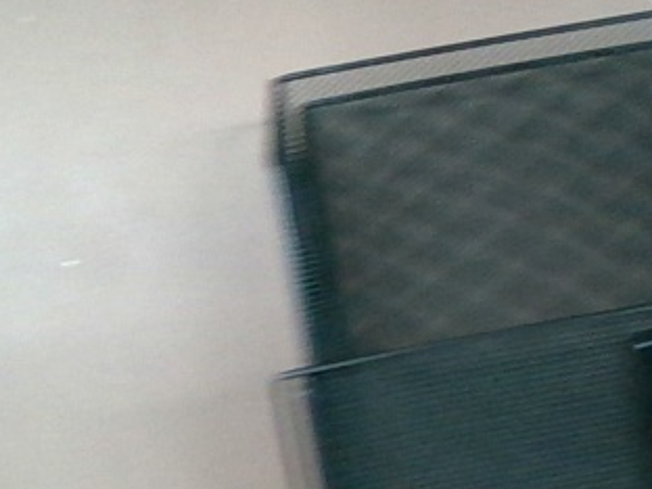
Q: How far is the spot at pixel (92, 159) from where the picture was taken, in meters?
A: 0.48 meters
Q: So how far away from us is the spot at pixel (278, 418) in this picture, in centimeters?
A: 46 centimeters
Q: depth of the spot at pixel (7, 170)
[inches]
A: 19 inches
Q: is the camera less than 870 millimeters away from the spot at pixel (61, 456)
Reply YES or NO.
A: YES
